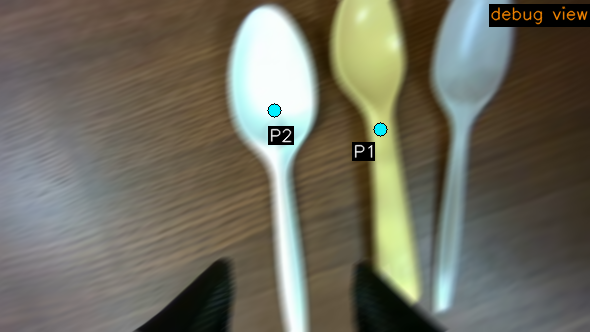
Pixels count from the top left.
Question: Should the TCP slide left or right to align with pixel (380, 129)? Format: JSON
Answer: {"answer": "right"}

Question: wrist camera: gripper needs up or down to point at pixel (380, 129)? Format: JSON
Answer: {"answer": "up"}

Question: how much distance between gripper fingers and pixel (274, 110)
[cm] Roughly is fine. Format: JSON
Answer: {"answer_cm": 7}

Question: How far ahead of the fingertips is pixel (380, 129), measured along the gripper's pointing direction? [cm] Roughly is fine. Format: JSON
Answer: {"answer_cm": 6}

